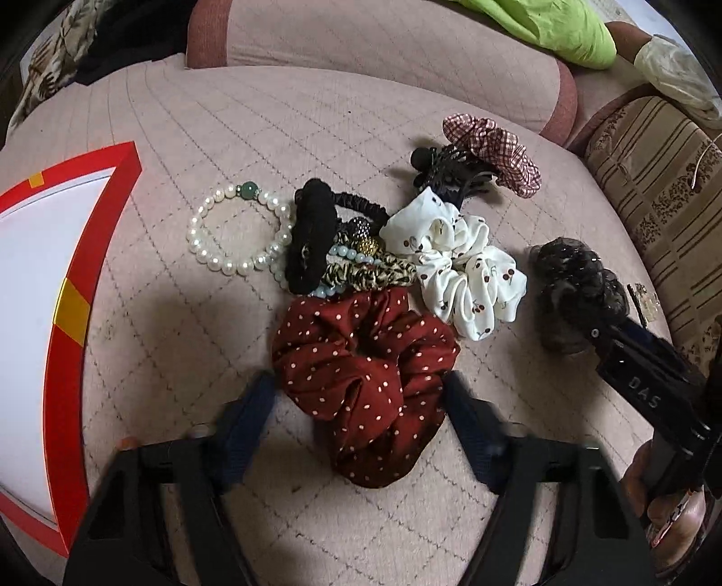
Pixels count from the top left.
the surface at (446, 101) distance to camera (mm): 325
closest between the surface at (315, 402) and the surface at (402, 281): surface at (315, 402)
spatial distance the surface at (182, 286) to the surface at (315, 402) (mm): 97
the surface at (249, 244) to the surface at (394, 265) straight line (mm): 82
